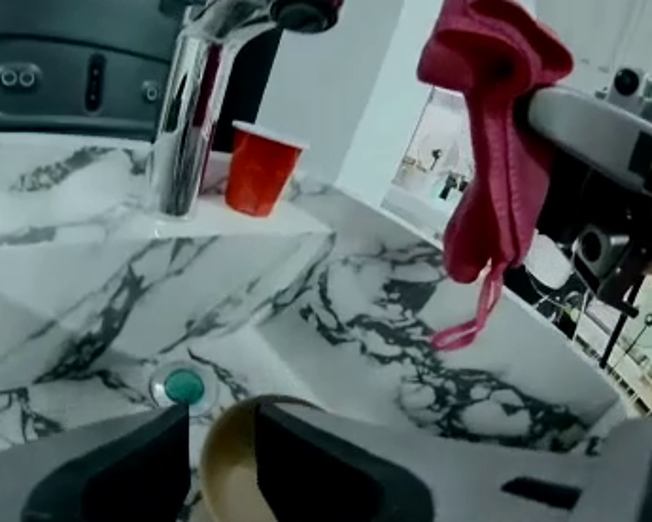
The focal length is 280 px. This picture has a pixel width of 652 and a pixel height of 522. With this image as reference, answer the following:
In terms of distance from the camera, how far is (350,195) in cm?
33.7

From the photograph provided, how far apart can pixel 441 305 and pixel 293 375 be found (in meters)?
0.164

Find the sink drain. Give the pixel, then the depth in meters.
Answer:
[180,390], 0.208 meters

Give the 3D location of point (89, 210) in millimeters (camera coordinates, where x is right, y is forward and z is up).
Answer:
(-157, 147, 37)

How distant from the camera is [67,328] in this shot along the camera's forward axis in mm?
135

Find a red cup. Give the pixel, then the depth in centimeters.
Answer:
[261, 176], 24.3 centimeters

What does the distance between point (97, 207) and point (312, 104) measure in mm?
430

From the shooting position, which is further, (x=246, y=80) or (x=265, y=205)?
(x=246, y=80)

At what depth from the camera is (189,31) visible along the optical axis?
135mm

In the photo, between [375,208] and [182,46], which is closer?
[182,46]

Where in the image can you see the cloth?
[486,144]

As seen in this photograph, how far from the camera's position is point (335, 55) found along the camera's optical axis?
1.459ft

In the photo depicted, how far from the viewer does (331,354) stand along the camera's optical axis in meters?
0.352

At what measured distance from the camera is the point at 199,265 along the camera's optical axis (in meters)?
0.203

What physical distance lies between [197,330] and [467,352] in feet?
0.860

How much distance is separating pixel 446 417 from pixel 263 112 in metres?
0.590

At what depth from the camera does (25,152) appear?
0.378 ft

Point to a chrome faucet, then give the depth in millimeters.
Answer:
(210, 70), 155 millimeters

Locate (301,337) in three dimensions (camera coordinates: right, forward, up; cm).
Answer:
(-2.8, 35.5, -9.6)

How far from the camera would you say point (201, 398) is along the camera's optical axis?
21.3 centimetres

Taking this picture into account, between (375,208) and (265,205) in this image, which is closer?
(265,205)
